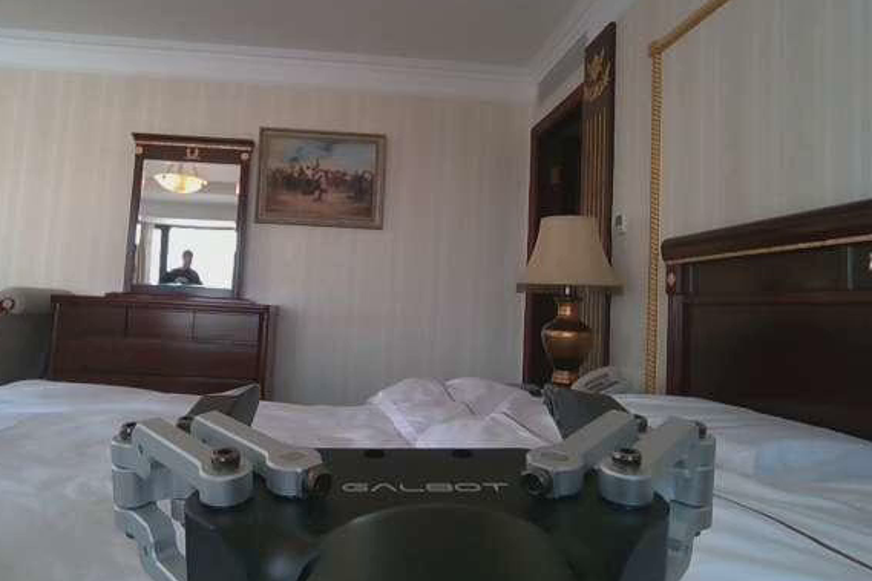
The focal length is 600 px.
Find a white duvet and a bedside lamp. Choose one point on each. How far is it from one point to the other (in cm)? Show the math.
White duvet: at (2, 492), depth ~ 82.0 cm
Bedside lamp: at (567, 261), depth ~ 239.3 cm
Offset in the image plane ~ 132.2 cm
Depth offset = 239.3 - 82.0 = 157.3 cm
Straight-line distance = sqrt(offset in the image plane**2 + depth offset**2) = sqrt(132.2**2 + 157.3**2) = 205.5 cm
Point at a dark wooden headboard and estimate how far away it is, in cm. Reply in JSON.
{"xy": [768, 296], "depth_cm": 158.7}
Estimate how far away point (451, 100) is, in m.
3.849
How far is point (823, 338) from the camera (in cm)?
140.2
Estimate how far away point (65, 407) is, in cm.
138.6
